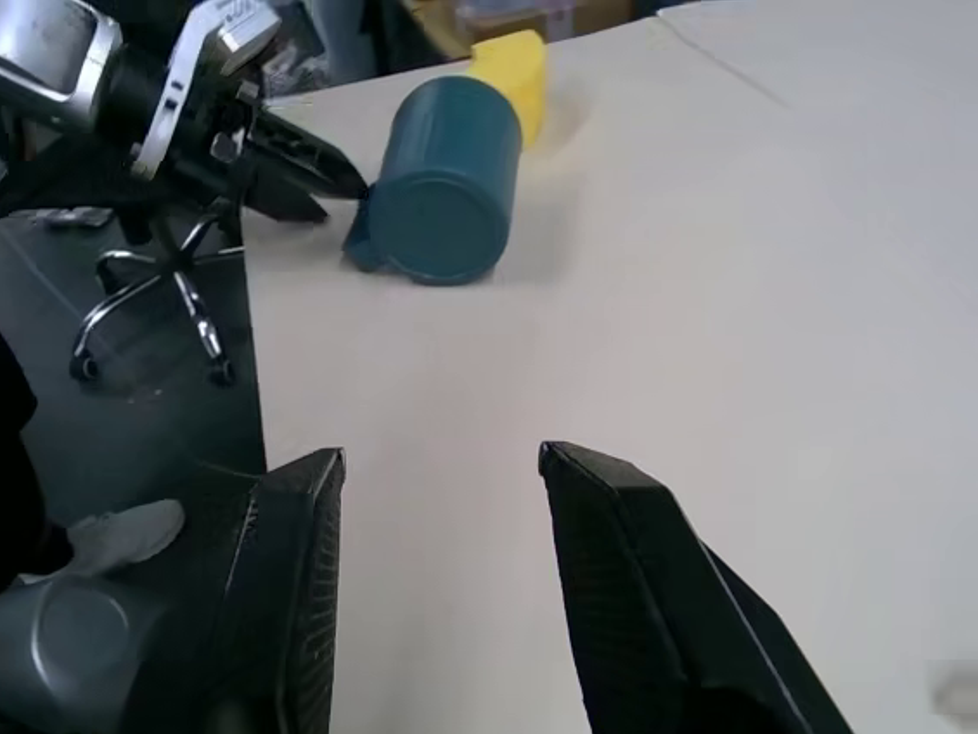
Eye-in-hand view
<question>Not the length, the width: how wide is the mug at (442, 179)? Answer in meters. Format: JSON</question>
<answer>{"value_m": 0.071}</answer>
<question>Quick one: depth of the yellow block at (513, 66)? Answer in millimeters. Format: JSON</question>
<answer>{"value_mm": 449}</answer>
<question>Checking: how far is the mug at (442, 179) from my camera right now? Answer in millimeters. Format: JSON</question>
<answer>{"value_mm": 328}</answer>
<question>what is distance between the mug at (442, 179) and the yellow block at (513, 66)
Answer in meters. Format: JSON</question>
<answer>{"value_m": 0.175}</answer>
